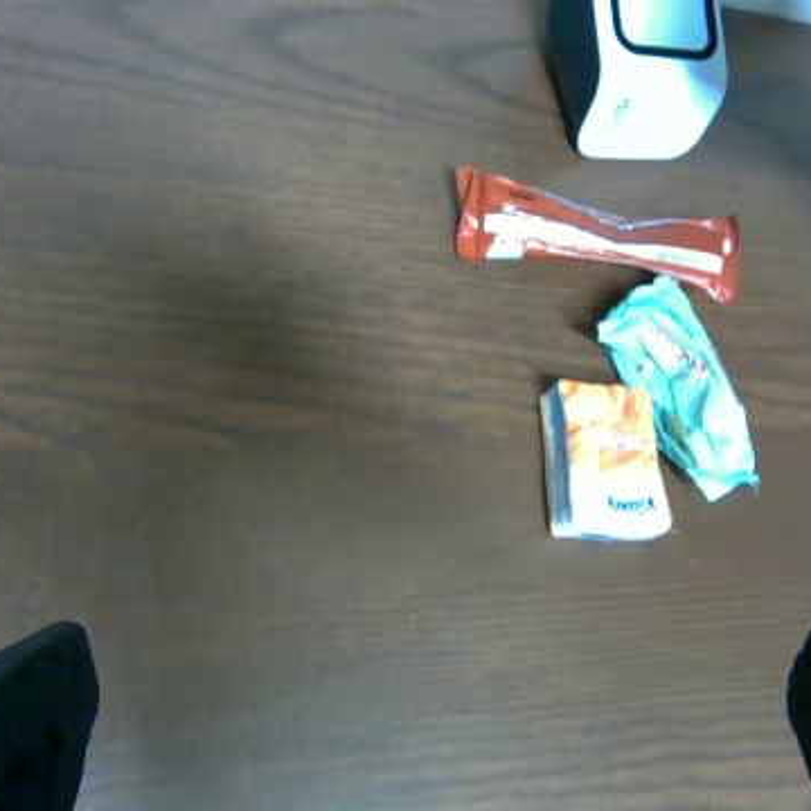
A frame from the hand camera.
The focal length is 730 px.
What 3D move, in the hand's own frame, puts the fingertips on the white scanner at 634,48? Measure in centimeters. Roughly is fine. right 11, up 7, forward 38
